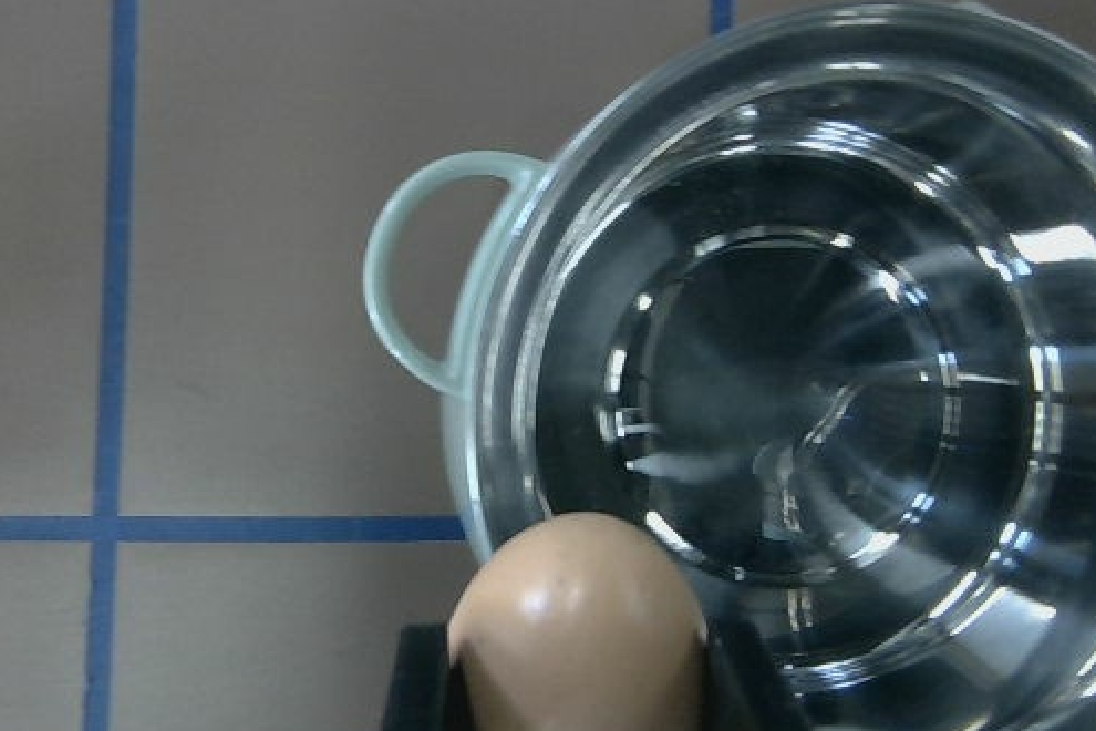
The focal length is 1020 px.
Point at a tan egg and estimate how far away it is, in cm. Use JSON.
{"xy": [574, 630], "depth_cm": 14.8}
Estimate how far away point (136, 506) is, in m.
0.399
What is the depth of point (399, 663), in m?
0.143
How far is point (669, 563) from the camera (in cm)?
16.3
